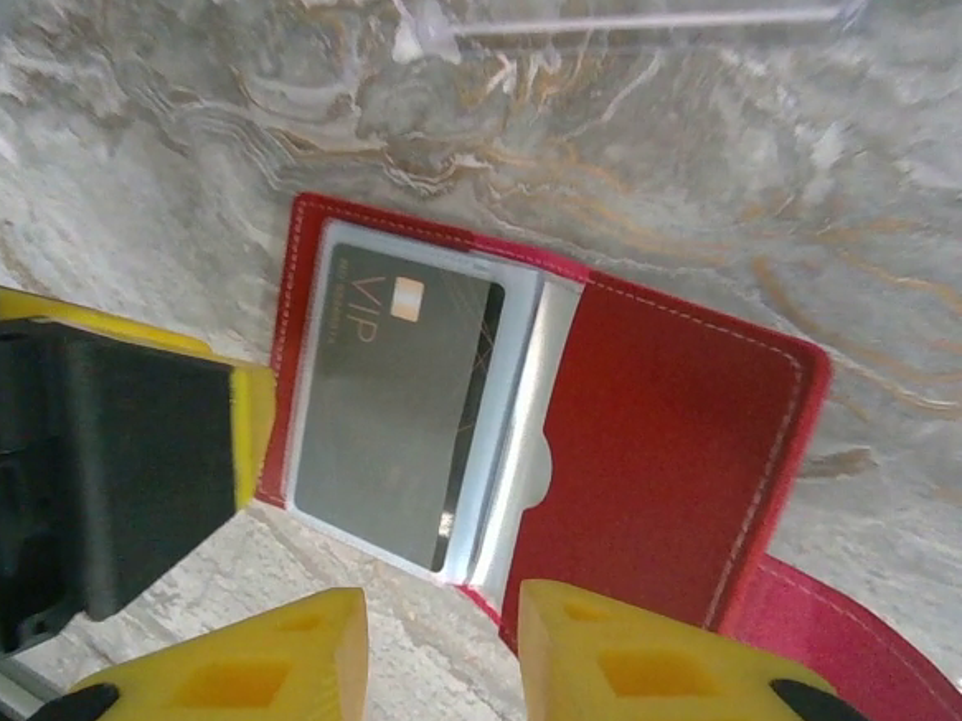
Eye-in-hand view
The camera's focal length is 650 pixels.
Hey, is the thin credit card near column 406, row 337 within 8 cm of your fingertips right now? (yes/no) No
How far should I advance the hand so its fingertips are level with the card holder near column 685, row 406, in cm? 6.0 cm
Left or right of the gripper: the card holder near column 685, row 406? Right
